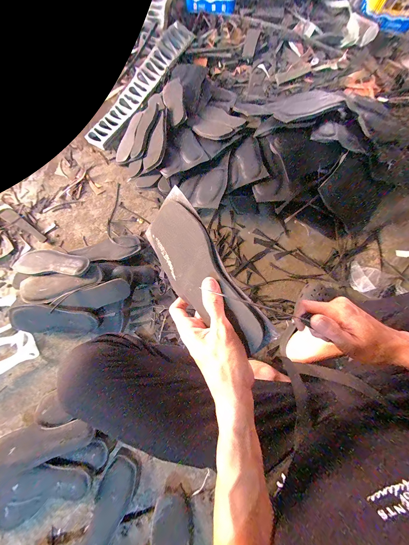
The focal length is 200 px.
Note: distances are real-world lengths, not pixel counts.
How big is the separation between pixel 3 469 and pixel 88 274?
526 millimetres

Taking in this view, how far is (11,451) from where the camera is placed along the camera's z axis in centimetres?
50.2

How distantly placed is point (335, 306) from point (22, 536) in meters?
0.935

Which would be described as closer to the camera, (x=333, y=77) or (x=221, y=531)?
(x=221, y=531)

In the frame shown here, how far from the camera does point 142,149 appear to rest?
764mm

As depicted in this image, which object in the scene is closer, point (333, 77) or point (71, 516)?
point (71, 516)

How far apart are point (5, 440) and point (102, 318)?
35.5 centimetres

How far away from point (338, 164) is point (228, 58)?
0.741 metres

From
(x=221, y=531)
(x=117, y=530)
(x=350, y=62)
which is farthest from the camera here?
(x=350, y=62)

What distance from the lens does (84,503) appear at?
0.511 metres

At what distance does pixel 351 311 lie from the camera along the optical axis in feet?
0.935

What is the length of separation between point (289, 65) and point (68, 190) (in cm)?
110.6

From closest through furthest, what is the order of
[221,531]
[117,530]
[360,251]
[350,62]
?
[221,531] < [117,530] < [360,251] < [350,62]

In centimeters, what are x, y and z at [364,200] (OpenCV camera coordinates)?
(56.7, -25.4, 71.2)

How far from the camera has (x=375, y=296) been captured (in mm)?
642

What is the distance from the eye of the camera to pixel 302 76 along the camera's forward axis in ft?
2.911

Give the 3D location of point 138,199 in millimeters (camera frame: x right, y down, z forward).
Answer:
(-248, -272, 753)

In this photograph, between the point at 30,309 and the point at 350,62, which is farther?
the point at 350,62

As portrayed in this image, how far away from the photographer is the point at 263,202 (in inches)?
27.35

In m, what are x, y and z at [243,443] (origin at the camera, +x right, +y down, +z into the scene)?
(0.042, 0.184, 0.216)

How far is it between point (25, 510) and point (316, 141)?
128.1 centimetres

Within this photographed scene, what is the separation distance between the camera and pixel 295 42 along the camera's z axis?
90.1cm

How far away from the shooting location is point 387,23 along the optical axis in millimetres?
886
